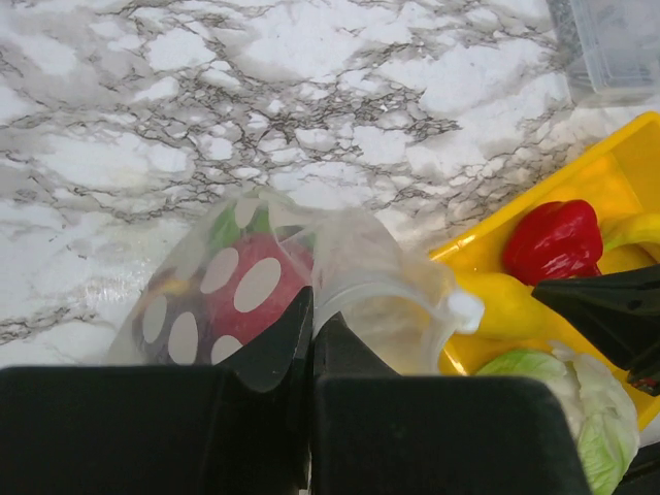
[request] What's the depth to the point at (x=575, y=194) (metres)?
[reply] about 0.466 metres
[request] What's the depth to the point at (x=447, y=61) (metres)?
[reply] about 0.445 metres
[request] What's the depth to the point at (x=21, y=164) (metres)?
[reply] about 0.316 metres
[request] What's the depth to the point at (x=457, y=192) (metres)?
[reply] about 0.425 metres
